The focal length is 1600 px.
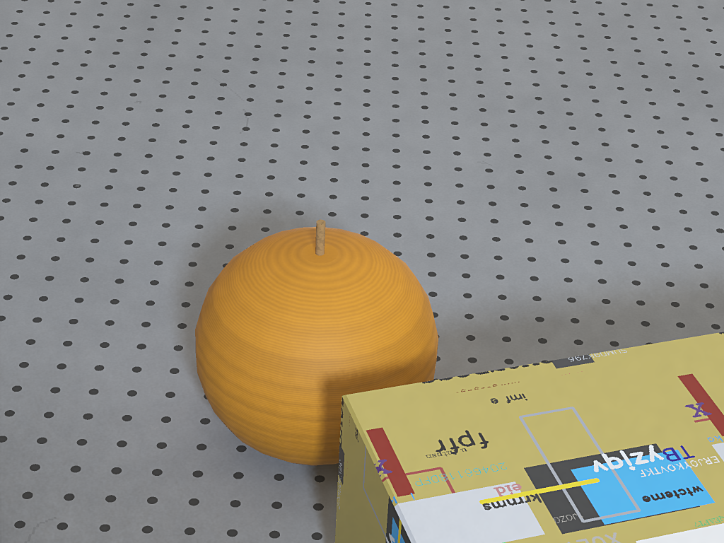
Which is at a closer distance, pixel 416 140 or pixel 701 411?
pixel 701 411

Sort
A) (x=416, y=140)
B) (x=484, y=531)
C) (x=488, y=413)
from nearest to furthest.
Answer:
(x=484, y=531), (x=488, y=413), (x=416, y=140)

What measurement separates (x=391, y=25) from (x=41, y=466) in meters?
0.310

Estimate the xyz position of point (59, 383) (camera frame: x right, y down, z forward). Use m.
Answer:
(-0.092, 0.034, 0.489)

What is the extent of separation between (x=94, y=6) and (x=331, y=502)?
328 millimetres

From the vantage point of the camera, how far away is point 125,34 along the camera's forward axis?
682 mm

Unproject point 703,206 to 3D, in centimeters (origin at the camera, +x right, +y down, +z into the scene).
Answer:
(12.5, -2.4, 58.9)

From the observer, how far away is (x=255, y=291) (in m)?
0.433

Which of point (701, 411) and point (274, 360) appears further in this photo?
point (274, 360)

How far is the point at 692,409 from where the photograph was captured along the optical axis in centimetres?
39.0

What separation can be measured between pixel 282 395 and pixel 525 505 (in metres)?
0.091

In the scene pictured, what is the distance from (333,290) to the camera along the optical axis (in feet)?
1.409

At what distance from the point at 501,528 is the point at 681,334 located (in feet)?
0.621

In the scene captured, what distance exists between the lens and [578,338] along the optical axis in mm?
519

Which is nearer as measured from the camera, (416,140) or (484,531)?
(484,531)

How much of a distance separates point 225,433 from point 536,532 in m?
0.145

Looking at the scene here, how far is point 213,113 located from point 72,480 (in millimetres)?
214

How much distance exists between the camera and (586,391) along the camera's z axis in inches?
15.51

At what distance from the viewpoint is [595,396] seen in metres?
0.392

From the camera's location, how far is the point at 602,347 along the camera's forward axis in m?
0.516

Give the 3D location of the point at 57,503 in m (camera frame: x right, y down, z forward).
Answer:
(-0.085, 0.065, 0.446)

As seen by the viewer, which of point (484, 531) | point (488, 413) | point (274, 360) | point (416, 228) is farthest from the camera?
point (416, 228)

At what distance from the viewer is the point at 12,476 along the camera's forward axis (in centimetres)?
45.4
